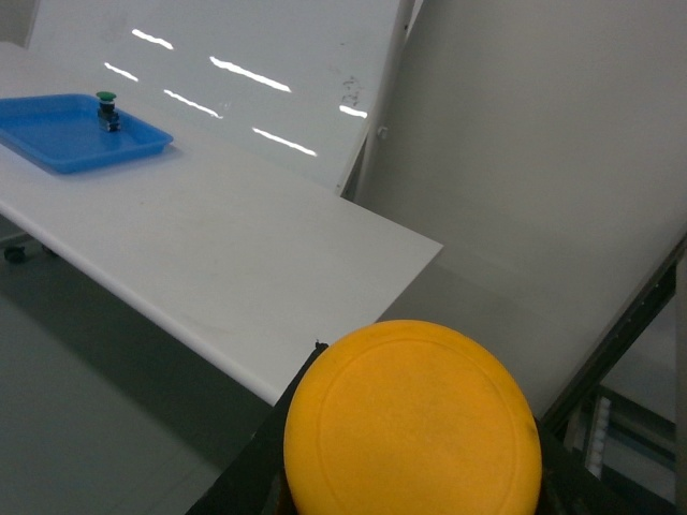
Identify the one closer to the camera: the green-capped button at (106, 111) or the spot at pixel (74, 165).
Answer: The spot at pixel (74, 165)
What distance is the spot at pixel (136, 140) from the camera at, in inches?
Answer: About 36.6in
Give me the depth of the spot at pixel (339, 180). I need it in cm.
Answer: About 94.2cm
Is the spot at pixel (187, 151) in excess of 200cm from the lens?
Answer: No
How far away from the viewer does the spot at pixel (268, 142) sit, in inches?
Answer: About 39.4in
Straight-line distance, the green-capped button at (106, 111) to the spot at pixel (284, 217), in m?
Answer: About 0.476m
